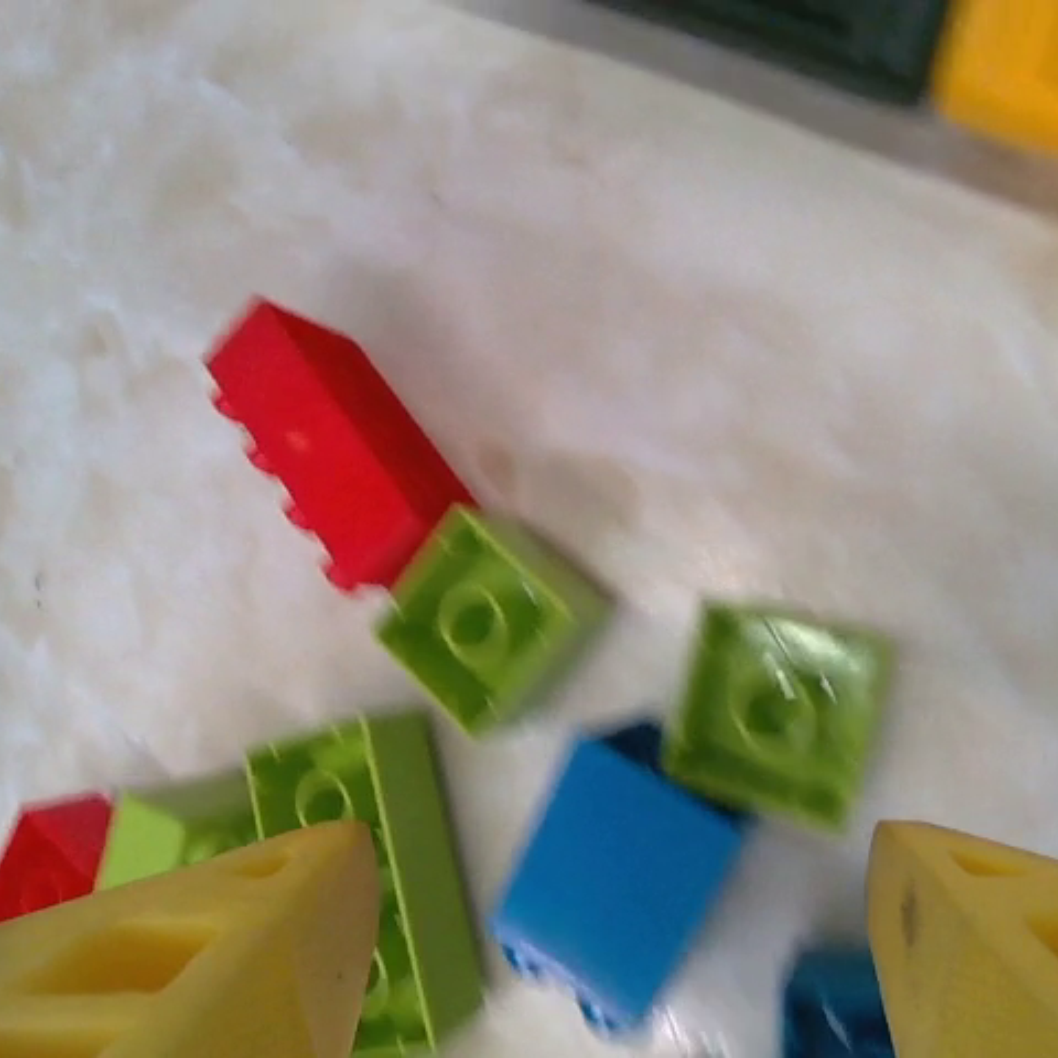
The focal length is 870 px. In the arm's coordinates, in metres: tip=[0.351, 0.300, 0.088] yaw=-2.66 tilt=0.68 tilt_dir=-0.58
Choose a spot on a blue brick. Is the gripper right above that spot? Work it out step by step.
Blue brick: at (618, 871)
Going straight down, the gripper lands at: (735, 795)
Gap right in the picture ~ -0.019 m
Gap up in the picture ~ -0.012 m
Picture right, in the arm's axes = (cos(yaw), sin(yaw)) = (cos(-2.66), sin(-2.66)) = (-0.886, -0.463)
Picture up, in the arm's axes = (-sin(yaw), cos(yaw)) = (0.463, -0.886)
Move = gap right * picture right + gap up * picture up = -0.019 * (-0.886, -0.463) + (-0.012) * (0.463, -0.886) = (0.011, 0.019) m
New position = tip + move = (0.351, 0.300) + (0.011, 0.019) = (0.362, 0.319) m
Distance to move = sqrt(0.011**2 + 0.019**2) = 0.022 m
Lined up (within 0.02 m)? 0.022 >= 0.02, so no
